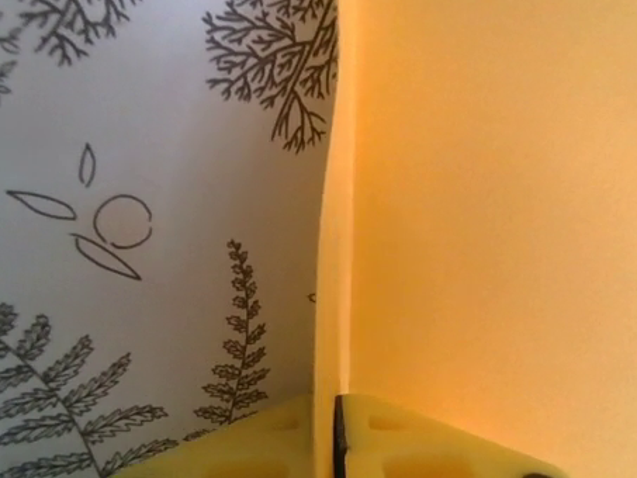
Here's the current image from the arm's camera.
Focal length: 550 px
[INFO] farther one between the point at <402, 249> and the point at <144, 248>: point at <402, 249>
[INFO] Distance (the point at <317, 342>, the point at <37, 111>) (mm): 51
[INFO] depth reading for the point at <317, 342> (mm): 88
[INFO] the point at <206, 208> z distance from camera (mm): 76
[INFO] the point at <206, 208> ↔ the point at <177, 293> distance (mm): 13
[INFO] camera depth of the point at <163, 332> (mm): 78
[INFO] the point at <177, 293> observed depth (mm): 78
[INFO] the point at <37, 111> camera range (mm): 62
